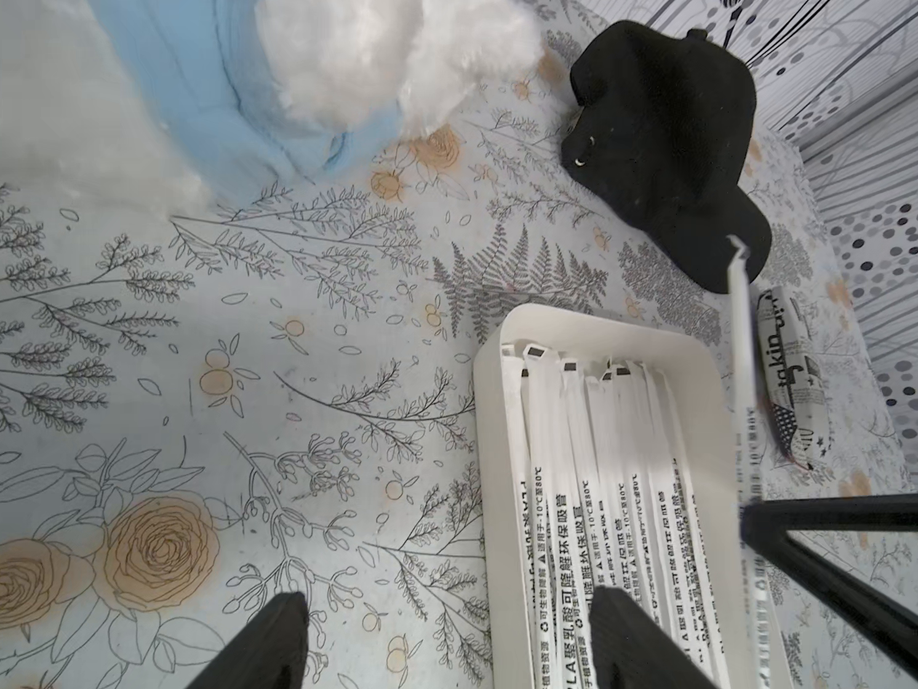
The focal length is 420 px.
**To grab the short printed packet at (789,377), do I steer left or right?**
right

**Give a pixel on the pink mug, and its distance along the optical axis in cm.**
not found

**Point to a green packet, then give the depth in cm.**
not visible

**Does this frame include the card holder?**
nope

